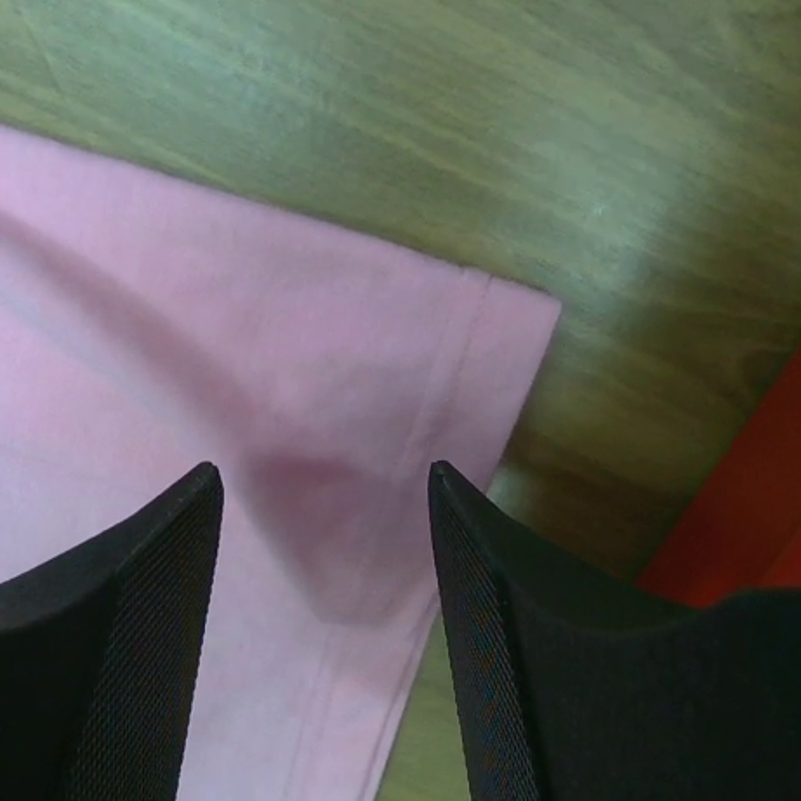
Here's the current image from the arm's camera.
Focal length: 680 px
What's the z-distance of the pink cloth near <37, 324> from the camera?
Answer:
17.7 cm
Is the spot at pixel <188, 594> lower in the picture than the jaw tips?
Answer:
yes
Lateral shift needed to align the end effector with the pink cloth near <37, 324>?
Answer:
left 7.5 cm
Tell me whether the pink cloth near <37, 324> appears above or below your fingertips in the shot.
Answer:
above
